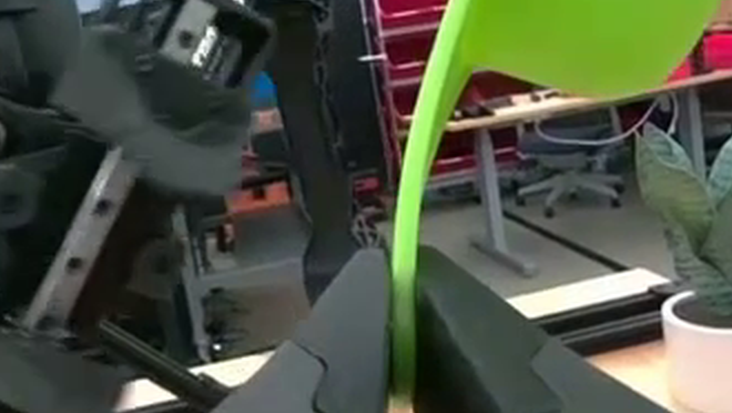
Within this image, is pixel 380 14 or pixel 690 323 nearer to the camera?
pixel 690 323

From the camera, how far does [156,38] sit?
0.231 meters

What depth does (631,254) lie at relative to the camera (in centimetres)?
336.5

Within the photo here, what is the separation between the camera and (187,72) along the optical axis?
0.705 feet

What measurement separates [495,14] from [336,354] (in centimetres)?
5.9

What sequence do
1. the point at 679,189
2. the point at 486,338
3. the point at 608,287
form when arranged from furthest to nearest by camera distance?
the point at 608,287 > the point at 679,189 > the point at 486,338

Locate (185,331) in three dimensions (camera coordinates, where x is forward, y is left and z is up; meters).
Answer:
(2.834, 0.722, -0.492)

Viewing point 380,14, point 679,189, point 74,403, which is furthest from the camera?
point 380,14

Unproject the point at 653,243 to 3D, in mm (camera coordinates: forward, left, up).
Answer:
(3448, -1327, -162)

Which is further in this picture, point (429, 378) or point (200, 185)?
point (200, 185)

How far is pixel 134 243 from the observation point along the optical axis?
0.234 metres

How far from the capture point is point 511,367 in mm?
70

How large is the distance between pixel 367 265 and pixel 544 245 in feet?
12.013

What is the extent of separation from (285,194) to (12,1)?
3.655m

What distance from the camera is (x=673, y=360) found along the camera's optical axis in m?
0.616

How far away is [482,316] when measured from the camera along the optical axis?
82 mm

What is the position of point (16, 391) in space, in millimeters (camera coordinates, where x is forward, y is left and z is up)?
(186, 93, -49)

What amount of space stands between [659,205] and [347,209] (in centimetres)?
25.1

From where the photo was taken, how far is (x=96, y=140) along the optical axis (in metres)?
0.217

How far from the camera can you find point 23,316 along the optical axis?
0.217m

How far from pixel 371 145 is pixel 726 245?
429.1cm

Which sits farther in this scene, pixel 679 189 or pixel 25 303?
pixel 679 189

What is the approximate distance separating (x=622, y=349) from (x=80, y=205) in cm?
61.7
